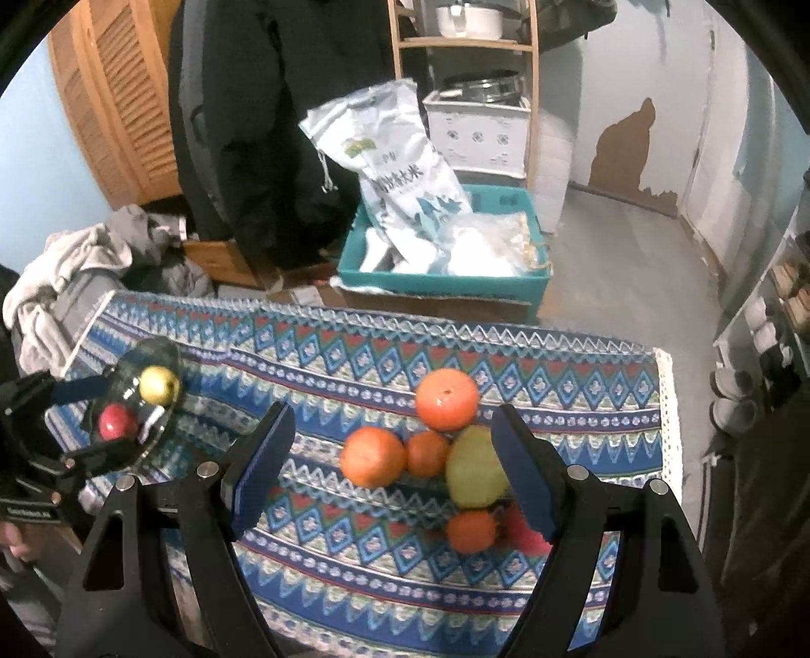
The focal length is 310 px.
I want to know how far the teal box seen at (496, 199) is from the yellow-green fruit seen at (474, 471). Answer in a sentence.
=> From the teal box seen at (496, 199) to the yellow-green fruit seen at (474, 471) it is 56.1 cm.
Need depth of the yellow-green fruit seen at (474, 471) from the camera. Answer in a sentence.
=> From the lens, the yellow-green fruit seen at (474, 471) is about 24.6 cm away.
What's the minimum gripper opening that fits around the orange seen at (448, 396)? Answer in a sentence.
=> The orange seen at (448, 396) measures 6.4 cm across.
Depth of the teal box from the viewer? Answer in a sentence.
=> The distance from the camera to the teal box is 60.7 cm.
